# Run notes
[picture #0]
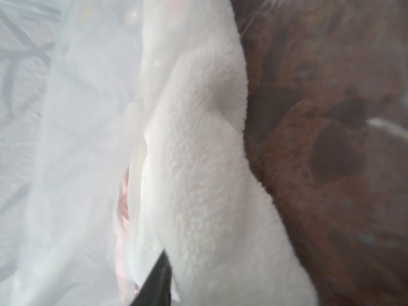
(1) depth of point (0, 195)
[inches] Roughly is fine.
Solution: 16 in
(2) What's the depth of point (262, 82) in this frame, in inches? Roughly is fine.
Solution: 3 in
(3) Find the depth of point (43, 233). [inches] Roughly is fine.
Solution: 17 in
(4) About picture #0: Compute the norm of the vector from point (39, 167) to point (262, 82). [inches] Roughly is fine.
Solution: 23 in
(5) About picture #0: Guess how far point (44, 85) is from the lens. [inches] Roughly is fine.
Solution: 17 in
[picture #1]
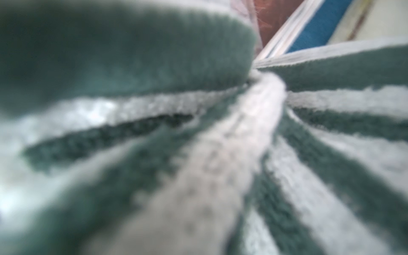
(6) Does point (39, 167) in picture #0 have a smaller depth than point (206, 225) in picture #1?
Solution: No
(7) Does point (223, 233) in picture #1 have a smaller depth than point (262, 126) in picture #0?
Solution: Yes
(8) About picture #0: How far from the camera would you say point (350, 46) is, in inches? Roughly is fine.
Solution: 2 in
